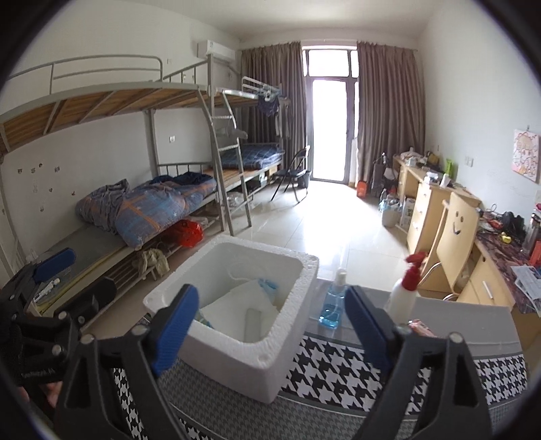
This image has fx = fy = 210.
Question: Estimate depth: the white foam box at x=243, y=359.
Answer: 152 millimetres

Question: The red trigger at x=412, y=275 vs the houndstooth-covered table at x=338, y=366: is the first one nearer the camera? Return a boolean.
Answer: true

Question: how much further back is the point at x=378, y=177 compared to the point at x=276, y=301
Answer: 2425 millimetres

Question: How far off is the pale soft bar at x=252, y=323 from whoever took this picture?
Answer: 294 millimetres

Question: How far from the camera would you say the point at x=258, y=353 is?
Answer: 158 millimetres

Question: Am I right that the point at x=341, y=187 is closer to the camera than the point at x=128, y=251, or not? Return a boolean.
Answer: false

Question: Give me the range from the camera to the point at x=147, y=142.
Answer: 2001 millimetres

